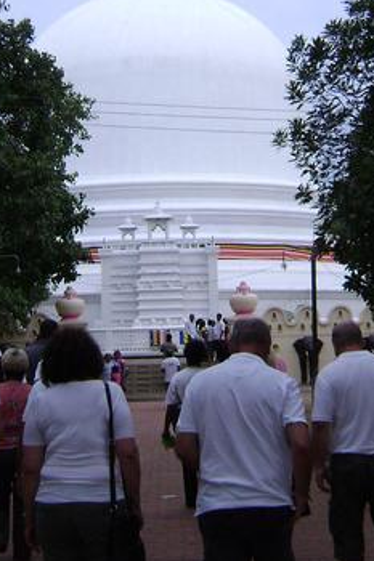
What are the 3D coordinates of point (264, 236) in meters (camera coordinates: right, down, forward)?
(2.75, -1.58, 48.47)

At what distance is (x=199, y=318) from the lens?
42.0m

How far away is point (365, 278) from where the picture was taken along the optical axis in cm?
2067

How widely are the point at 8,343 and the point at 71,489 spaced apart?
32.7 meters

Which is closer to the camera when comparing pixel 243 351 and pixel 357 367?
pixel 243 351

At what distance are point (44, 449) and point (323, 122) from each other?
46.5 ft

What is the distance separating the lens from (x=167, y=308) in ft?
140

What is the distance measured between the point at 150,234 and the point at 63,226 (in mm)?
11585

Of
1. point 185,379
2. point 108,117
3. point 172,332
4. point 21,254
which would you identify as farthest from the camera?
point 108,117

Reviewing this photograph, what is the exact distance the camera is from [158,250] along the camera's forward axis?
4360cm

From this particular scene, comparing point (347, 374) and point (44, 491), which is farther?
point (347, 374)

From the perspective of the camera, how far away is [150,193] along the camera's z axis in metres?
50.0

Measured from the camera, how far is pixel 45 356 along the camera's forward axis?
6.62 meters

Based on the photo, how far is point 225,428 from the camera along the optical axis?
6333mm

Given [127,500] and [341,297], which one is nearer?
[127,500]

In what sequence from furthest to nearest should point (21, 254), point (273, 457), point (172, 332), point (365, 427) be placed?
point (172, 332)
point (21, 254)
point (365, 427)
point (273, 457)

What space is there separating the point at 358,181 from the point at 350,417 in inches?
348

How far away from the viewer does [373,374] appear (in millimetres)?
7911

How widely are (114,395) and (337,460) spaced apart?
201 cm

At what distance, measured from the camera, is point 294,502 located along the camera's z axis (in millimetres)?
6709

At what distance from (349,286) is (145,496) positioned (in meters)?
5.55

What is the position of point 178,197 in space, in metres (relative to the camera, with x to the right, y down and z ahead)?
(-0.29, -3.04, 49.92)

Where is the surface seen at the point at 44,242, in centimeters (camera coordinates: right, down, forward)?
(-334, -88, 3185)
